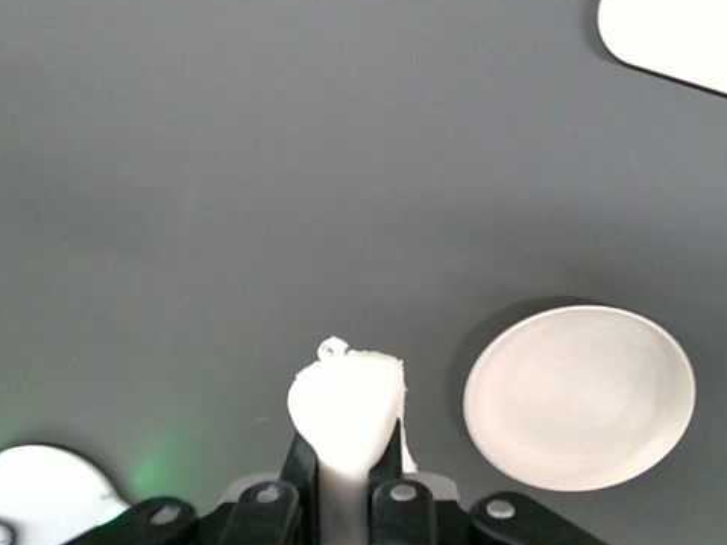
**How far off is the bun located at [348, 409] from whoever took this picture? No need to be exact. Use a full sentence.**
In camera coordinates, the bun located at [348, 409] has a depth of 148 millimeters.

**Quick one: depth of the round cream plate located at [582, 395]? No need to be exact. Use a full sentence.**
The distance from the camera to the round cream plate located at [582, 395] is 532 millimeters.

**Judge whether the spot at pixel [75, 489] lies more than 400 millimeters away from the camera. Write 1 for yes and 0 for no.**
1

**Range to the spot at pixel [671, 53]? No need to be exact. Use a full sentence.**
Seen from the camera, the spot at pixel [671, 53] lies at a depth of 406 millimeters.

**please estimate depth for the spot at pixel [724, 427]
No need to be exact. Use a full sentence.**
The image puts the spot at pixel [724, 427] at a depth of 529 millimeters.

**depth check: the spot at pixel [41, 163] beyond the spot at pixel [718, 144]? Write 1 for yes and 0 for no.**
1

